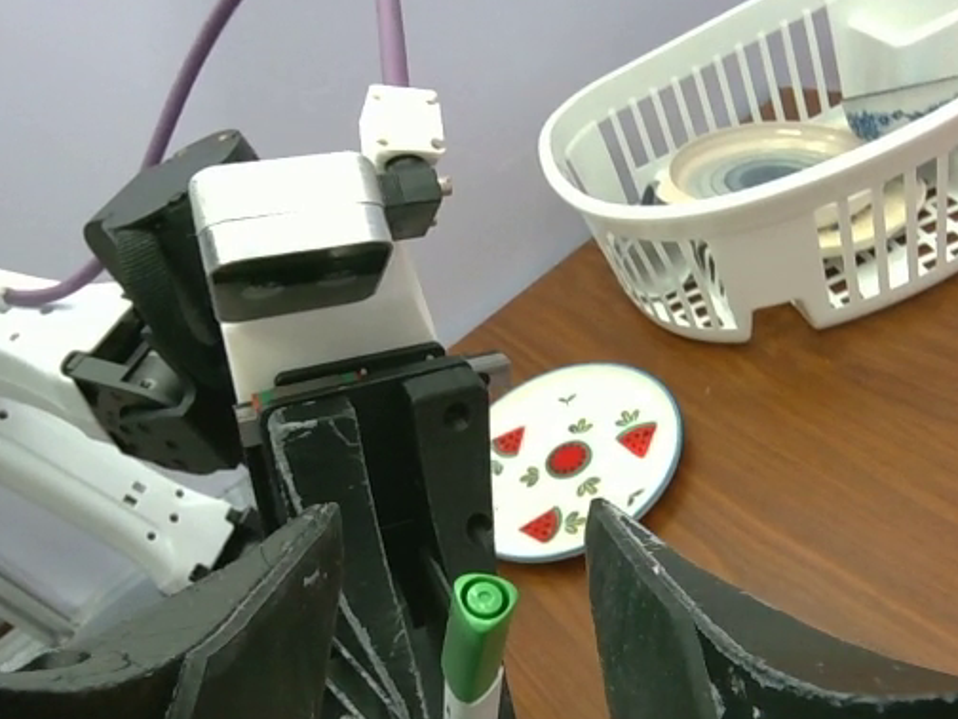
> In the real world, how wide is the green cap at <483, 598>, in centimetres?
1.1cm
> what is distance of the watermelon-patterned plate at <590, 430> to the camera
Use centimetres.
63.1cm
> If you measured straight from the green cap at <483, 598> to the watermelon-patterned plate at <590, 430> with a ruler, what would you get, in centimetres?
50.5cm
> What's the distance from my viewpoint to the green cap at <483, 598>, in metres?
0.137m
